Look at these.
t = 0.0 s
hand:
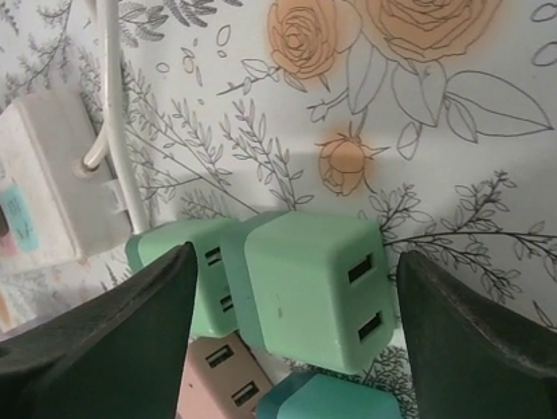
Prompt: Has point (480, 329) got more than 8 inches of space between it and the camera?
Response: no

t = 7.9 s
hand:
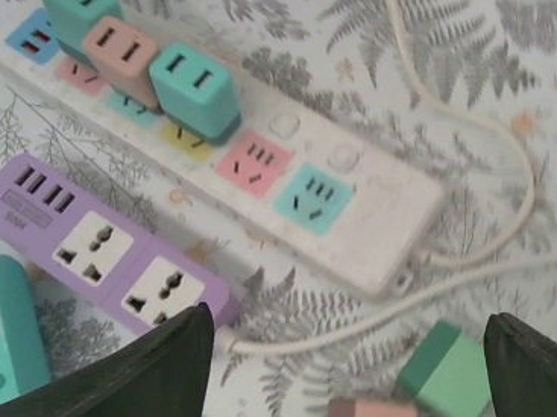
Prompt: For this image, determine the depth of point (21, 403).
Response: The camera is 3.6 inches from point (21, 403).

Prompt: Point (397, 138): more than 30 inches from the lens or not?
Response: no

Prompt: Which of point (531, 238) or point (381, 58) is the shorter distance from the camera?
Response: It looks like point (531, 238) is nearer.

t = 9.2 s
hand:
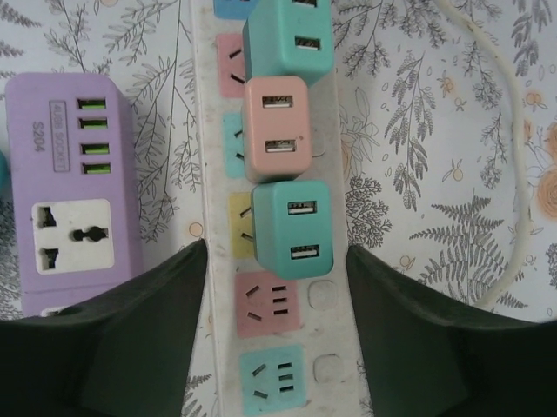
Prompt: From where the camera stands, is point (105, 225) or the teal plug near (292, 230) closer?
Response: The teal plug near (292, 230) is in front.

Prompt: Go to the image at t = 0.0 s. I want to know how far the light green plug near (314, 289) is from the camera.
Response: Around 5.6 inches.

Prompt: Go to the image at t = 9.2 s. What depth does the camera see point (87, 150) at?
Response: Looks like 6.5 inches.

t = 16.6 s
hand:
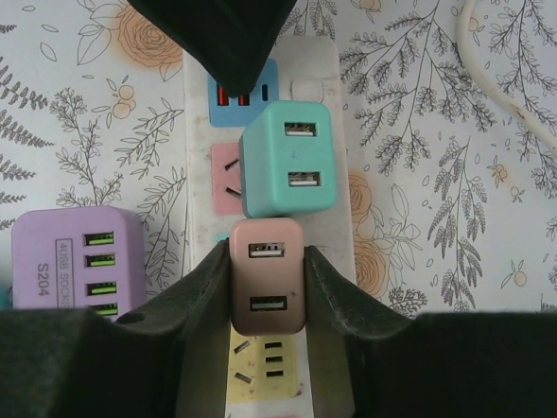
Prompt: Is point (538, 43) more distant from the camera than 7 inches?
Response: yes

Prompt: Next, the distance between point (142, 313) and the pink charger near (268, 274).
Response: Approximately 2.2 inches.

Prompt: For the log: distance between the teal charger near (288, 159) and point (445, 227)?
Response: Just about 5.3 inches.

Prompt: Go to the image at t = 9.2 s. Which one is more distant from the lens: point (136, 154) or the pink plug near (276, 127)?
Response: Point (136, 154) is the more distant one.

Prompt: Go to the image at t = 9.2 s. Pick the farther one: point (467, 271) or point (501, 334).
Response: Point (467, 271) is the farther one.

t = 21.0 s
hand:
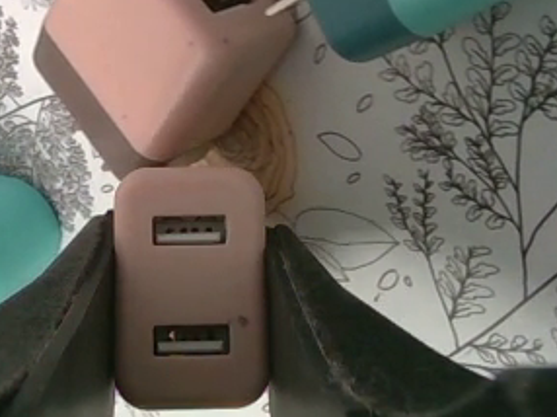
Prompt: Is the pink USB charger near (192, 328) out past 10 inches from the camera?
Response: no

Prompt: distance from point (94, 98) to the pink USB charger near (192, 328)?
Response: Estimated: 2.1 inches.

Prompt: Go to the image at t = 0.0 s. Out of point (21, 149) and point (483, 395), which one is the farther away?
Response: Point (21, 149) sits farther back.

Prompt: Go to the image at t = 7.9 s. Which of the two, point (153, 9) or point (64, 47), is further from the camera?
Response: I'd go with point (153, 9).

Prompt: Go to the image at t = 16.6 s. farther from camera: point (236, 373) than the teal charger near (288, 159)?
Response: yes

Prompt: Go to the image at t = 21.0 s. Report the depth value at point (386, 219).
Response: Roughly 5.9 inches.

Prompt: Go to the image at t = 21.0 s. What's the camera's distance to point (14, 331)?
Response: About 3.5 inches.

